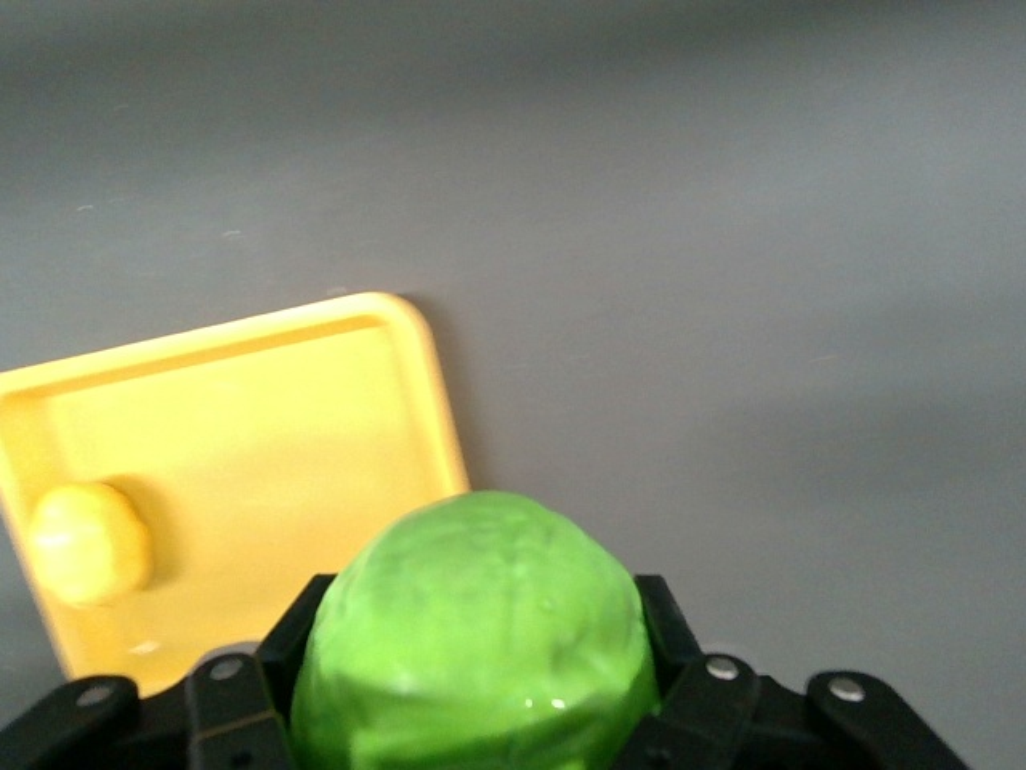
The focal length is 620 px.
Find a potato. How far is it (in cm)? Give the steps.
Location: (87, 543)
Edges: (70, 485), (103, 602)
Span in the image = √((103 − 70)² + (602 − 485)²) = 122 px
Real span ≈ 8.5 cm
Distance from the camera = focal length × real span ÷ span in the image = 620 × 8.5 ÷ 122 = 43.2 cm
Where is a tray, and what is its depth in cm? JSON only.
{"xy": [241, 433], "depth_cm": 44.8}
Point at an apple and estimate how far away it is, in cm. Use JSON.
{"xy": [476, 640], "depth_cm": 11.3}
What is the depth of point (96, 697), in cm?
10.3
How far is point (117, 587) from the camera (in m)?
0.431
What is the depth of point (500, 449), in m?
0.440
